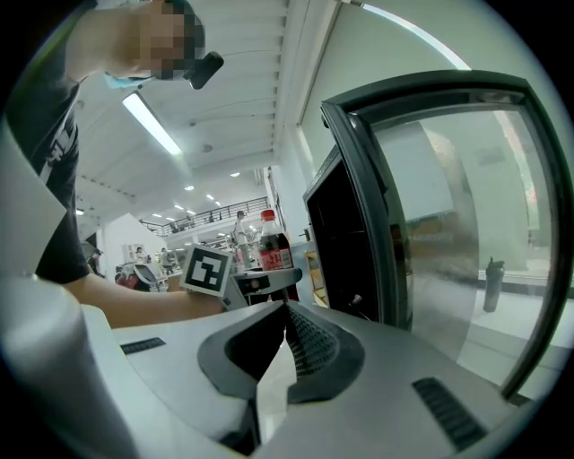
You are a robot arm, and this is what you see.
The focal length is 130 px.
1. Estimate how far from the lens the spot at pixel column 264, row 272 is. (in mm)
About 216 mm.
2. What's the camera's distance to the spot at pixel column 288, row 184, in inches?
About 106 in.
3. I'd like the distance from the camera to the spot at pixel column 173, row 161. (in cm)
About 206 cm.
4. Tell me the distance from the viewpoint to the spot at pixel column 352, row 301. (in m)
About 0.46 m.
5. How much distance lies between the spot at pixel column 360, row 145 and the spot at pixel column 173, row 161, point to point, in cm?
About 331 cm.
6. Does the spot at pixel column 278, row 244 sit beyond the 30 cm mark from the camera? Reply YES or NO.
NO.
